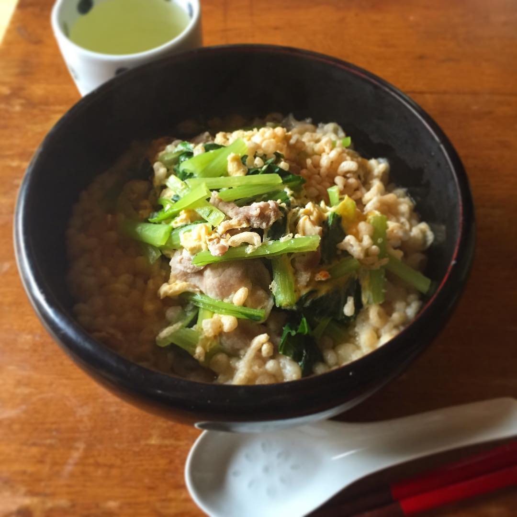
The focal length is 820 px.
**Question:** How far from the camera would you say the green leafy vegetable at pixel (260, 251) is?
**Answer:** ~28.9 centimetres

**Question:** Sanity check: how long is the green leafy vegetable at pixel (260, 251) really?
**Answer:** ~4.5 centimetres

